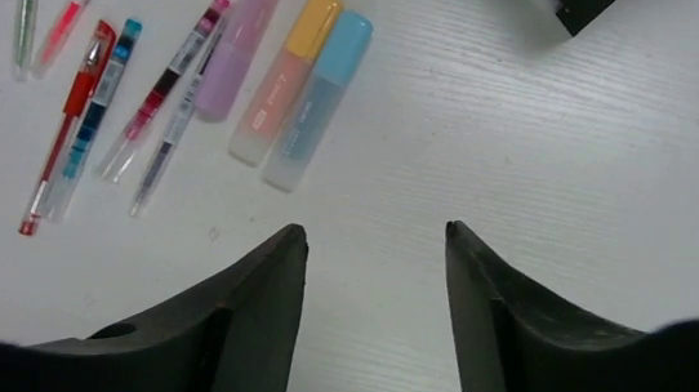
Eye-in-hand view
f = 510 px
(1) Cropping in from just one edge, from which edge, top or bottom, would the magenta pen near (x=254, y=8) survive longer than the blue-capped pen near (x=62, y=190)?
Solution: Bottom
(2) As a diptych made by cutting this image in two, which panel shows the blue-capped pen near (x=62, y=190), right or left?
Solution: Left
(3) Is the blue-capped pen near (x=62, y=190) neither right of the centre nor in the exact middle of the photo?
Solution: Yes
